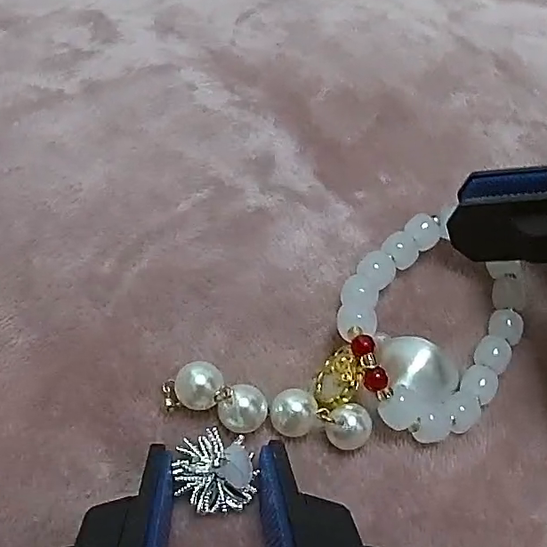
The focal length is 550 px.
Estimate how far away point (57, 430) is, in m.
0.117
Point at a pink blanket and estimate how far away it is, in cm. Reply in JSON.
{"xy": [219, 71], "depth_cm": 19.4}
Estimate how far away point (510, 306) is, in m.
0.145
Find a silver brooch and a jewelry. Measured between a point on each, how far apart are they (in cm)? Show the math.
Silver brooch: at (213, 473), depth ≈ 11.5 cm
Jewelry: at (422, 393), depth ≈ 13.0 cm
Difference in the image plane ≈ 5.5 cm
Depth difference = 13.0 - 11.5 = 1.5 cm
Distance = √(difference in the image plane² + depth difference²) = √(5.5² + 1.5²) = 5.7 cm
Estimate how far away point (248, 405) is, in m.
0.123
